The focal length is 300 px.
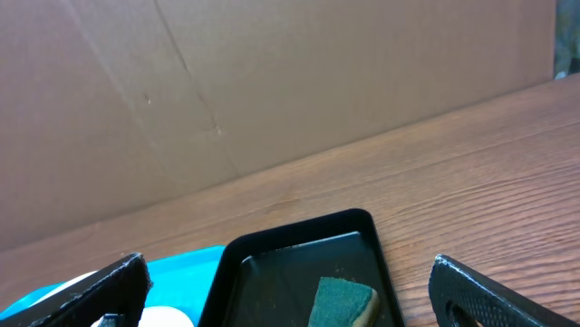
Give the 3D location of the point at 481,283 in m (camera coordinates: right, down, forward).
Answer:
(0.048, 0.030, 0.072)

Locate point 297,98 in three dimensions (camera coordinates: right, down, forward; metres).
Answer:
(0.020, -0.126, 0.582)

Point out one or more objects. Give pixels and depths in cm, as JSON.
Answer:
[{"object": "green sponge", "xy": [343, 300], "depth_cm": 26.4}, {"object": "black tray", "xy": [299, 241], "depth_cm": 37.6}]

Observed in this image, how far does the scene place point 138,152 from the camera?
637mm

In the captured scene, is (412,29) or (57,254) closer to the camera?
(412,29)

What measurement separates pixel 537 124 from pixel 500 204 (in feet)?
0.700

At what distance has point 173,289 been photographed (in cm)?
39.9

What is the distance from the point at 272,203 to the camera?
51.9 centimetres

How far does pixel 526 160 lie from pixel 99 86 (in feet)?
2.381

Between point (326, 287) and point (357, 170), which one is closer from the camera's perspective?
point (326, 287)

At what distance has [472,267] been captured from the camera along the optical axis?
0.281m

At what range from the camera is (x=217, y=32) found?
1.721 feet

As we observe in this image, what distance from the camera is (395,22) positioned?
52.1cm

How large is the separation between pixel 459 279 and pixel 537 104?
1.965 ft

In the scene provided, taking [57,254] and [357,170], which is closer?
[357,170]

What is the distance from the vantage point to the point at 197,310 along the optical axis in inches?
13.81

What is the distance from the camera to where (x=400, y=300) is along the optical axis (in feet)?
0.908

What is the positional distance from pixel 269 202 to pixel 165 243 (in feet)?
0.653
